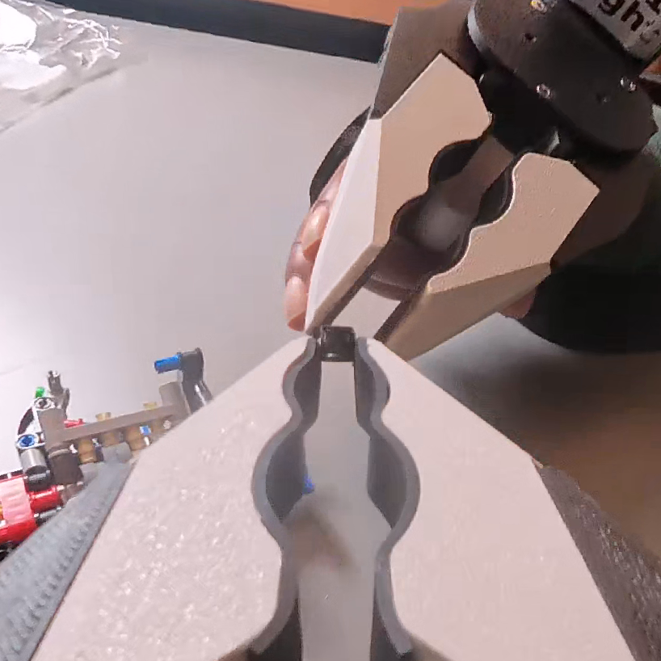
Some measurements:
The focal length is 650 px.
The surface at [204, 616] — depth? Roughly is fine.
7 cm from the camera.

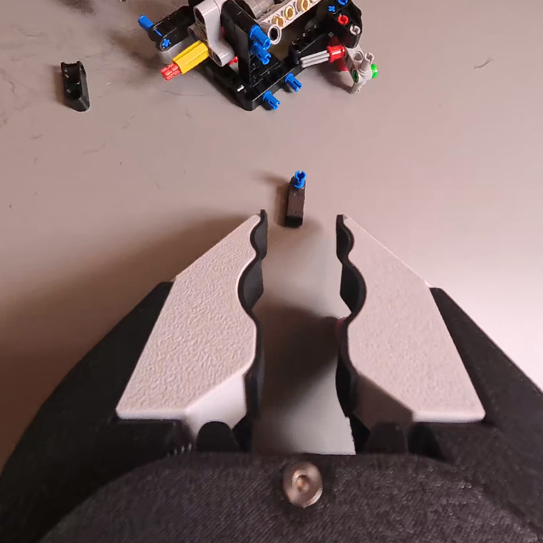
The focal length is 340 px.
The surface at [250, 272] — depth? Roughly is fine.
10 cm from the camera.

